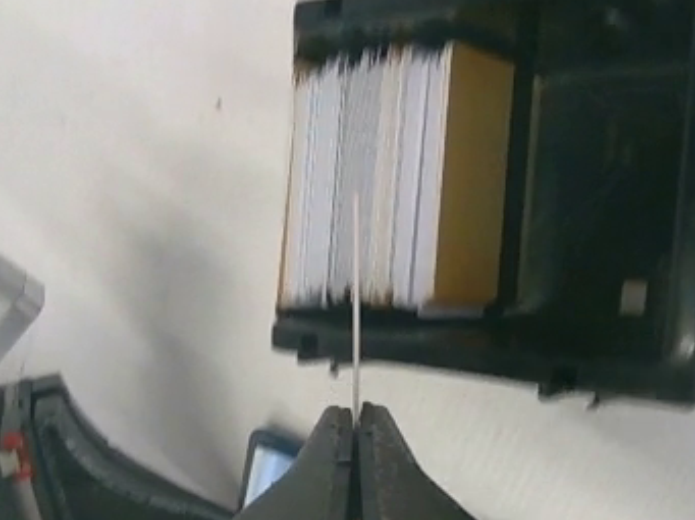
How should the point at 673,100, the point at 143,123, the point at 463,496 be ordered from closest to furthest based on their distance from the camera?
the point at 673,100 → the point at 463,496 → the point at 143,123

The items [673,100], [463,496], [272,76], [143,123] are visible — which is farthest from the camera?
[143,123]

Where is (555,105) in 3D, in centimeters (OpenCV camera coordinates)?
(7.7, -5.7, 29.7)

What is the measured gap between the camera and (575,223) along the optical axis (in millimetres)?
290

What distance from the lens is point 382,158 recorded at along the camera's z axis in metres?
0.28

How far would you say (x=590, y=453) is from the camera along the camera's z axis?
28.8cm

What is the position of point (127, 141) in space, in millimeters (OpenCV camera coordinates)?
(-121, -65, 449)

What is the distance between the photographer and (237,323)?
15.50 inches

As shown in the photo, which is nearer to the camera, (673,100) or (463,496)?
(673,100)

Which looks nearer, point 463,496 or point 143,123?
point 463,496

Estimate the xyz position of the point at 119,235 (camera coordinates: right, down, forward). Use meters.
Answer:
(-0.127, -0.013, 0.449)

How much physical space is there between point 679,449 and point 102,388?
0.32 meters

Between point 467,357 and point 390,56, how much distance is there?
10.9 centimetres

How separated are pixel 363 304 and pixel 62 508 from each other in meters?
0.15

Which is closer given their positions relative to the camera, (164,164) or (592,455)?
(592,455)

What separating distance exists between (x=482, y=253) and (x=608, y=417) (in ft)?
0.25

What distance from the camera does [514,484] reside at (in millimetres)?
304

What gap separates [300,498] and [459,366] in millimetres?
147

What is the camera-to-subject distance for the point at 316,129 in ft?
0.96

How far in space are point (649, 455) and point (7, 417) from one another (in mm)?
240

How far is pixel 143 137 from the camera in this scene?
440 millimetres

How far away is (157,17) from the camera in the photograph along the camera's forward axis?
43.7cm

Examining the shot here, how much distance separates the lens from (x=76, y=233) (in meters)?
0.47
